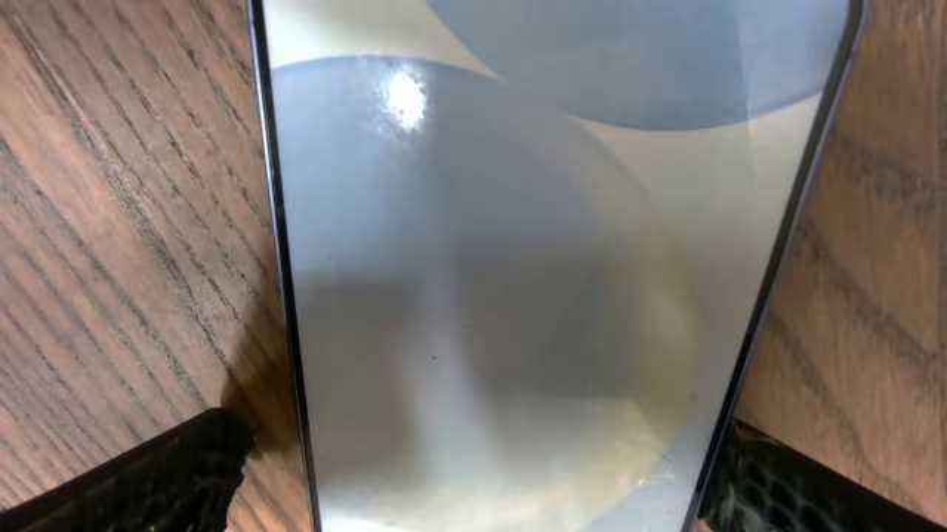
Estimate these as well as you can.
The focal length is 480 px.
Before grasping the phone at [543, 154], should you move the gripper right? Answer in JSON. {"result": true}
